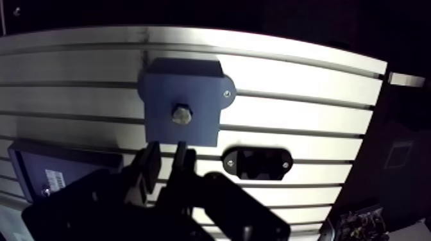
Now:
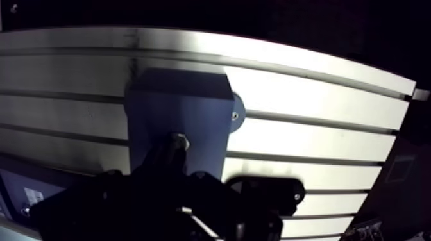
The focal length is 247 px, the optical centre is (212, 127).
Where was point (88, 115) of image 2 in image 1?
[106, 99]
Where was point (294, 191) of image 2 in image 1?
[282, 160]
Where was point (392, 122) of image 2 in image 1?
[368, 98]
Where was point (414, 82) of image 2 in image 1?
[386, 63]
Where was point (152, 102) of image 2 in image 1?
[163, 82]
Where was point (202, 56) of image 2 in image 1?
[200, 47]
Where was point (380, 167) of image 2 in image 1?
[360, 139]
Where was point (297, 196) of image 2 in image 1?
[285, 164]
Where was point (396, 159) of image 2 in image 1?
[394, 144]
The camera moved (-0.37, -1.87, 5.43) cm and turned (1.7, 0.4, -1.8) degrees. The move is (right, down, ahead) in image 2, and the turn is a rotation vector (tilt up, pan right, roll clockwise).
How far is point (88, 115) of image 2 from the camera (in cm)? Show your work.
Same point in image 1: (106, 99)
Lens distortion: too large to triangulate
Depth by eye ≈ 24.2 cm
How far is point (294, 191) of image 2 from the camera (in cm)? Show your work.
Same point in image 1: (282, 160)
Lens distortion: too large to triangulate
Depth by eye ≈ 28.0 cm
